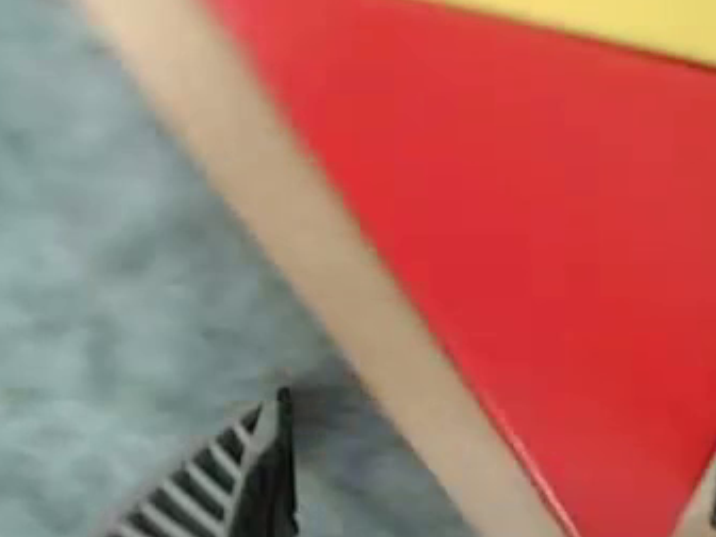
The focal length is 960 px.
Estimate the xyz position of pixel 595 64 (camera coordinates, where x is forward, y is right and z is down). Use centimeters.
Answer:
(8.9, 2.2, -1.9)

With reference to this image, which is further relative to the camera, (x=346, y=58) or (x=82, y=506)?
(x=82, y=506)

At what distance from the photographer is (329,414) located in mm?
118

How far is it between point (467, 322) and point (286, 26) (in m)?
0.036

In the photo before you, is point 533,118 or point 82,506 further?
point 82,506

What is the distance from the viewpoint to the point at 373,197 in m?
0.095

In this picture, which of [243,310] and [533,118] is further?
[243,310]

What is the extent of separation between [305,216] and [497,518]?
0.147 feet

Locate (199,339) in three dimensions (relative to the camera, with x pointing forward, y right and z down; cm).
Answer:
(11.5, -1.9, 0.9)

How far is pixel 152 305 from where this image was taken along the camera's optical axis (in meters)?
0.113

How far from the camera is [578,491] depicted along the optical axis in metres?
0.112

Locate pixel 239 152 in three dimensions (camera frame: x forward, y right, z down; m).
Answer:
(0.094, -0.011, -0.011)

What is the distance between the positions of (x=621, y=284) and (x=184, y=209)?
0.048 m

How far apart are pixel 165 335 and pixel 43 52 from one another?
0.034 m

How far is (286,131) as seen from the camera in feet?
0.307

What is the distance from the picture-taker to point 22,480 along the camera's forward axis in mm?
126

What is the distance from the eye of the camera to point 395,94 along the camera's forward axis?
9.1 centimetres

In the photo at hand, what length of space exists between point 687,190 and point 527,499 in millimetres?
42

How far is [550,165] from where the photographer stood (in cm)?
9.3

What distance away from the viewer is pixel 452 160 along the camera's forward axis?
0.094 metres

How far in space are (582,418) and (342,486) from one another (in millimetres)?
34
